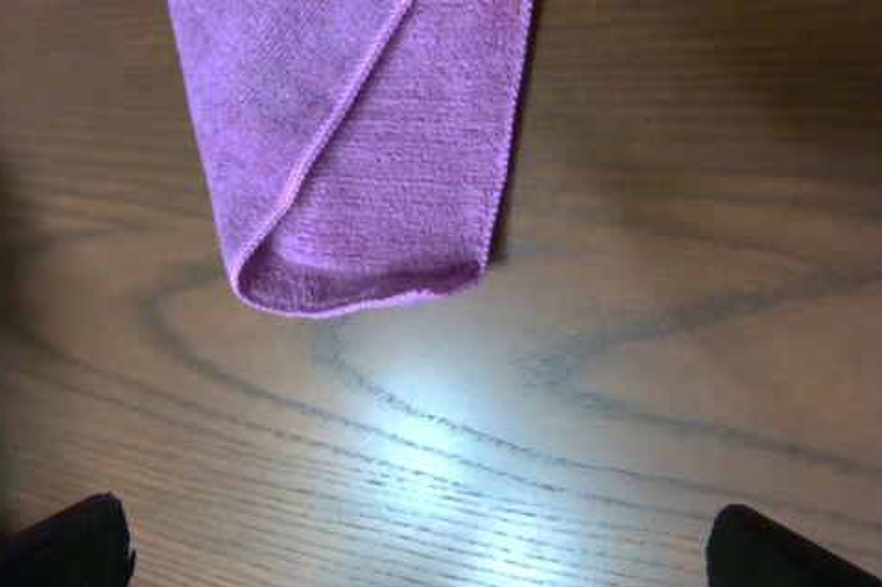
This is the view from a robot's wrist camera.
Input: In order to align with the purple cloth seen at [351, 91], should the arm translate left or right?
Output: left
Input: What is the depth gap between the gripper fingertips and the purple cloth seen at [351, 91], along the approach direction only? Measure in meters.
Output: 0.163
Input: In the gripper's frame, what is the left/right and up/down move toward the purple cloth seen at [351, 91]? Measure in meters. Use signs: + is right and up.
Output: (-0.024, 0.060)
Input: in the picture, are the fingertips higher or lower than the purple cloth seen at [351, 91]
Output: lower
